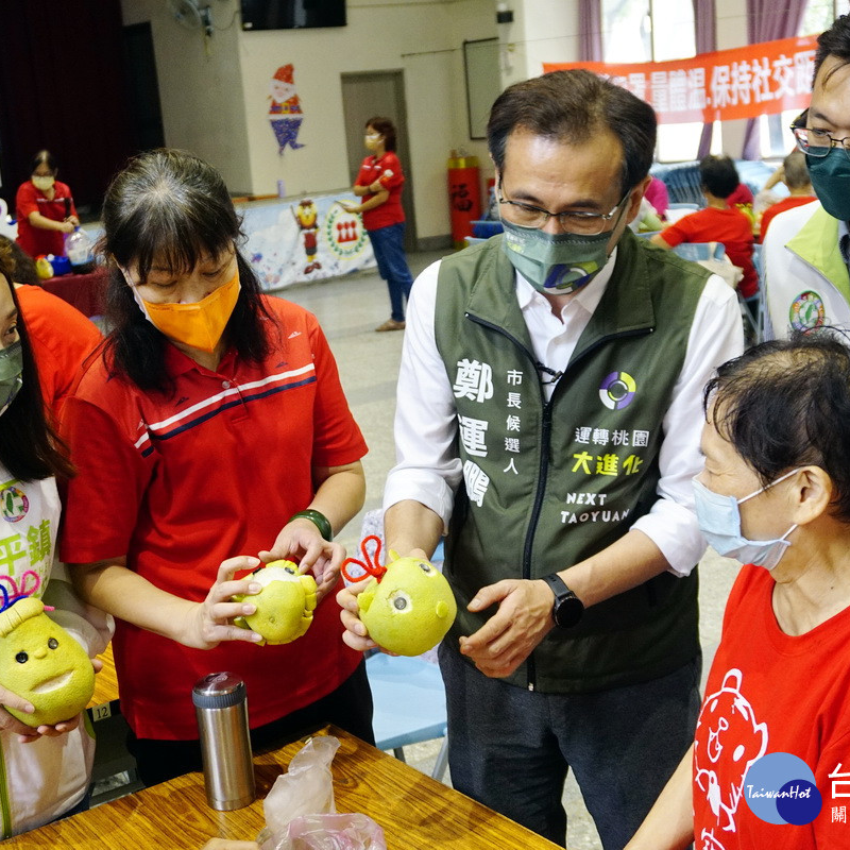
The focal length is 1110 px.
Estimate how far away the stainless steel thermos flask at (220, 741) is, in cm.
163.2
